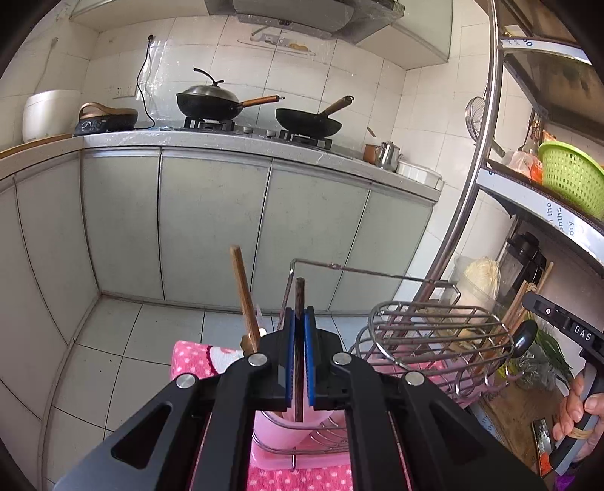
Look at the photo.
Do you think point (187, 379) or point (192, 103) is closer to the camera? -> point (187, 379)
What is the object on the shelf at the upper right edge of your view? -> It is a green plastic basket with holes in it.
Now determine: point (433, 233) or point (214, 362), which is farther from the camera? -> point (433, 233)
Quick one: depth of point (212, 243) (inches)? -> 33.0
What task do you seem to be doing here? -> Handling utensils at a wire rack
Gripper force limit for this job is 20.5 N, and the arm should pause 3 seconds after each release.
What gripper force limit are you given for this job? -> 20.5 N
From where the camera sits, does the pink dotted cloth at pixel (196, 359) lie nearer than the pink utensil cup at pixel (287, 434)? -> no
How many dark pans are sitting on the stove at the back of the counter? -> Two
